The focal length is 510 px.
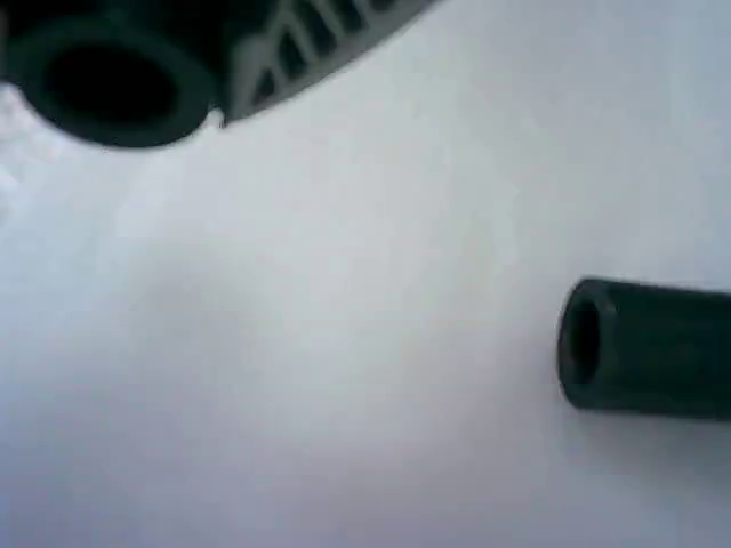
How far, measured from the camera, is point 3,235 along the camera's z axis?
0.17 meters

